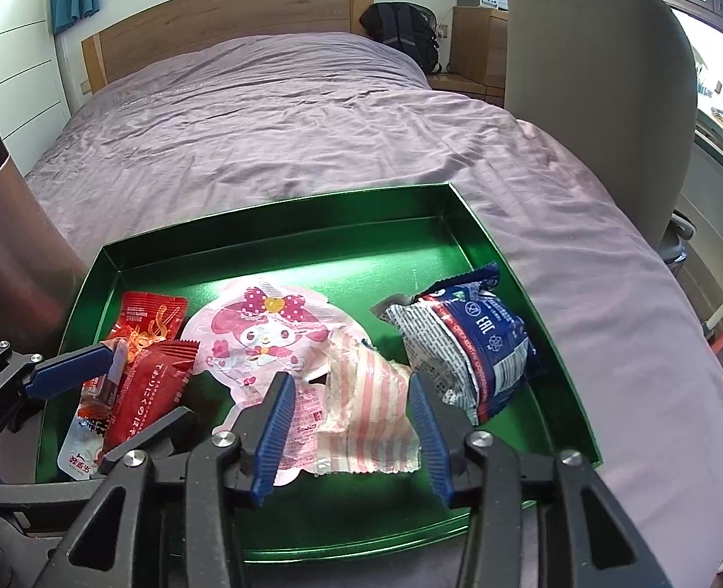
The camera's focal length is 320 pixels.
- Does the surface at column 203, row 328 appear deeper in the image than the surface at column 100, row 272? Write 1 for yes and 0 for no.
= 0
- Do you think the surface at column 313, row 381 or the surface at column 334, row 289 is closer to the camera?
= surface at column 313, row 381
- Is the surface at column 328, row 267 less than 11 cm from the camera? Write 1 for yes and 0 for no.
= 0
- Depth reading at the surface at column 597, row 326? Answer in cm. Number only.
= 17.7
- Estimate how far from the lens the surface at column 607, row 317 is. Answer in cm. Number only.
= 18.2
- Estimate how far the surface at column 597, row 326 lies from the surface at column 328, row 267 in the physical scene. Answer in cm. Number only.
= 20.1
